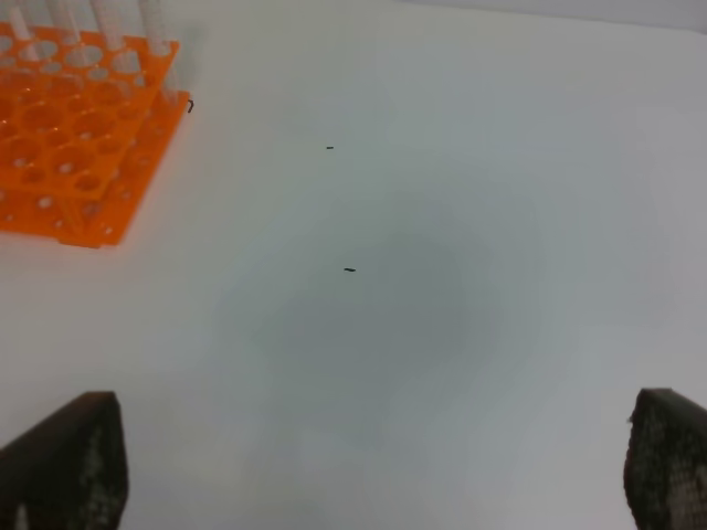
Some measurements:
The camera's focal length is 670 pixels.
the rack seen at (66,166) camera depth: 46.5 cm
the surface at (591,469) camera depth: 37.6 cm
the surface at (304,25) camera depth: 64.4 cm
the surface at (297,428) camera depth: 38.8 cm
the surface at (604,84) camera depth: 59.4 cm
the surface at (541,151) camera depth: 53.9 cm
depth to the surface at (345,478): 37.0 cm
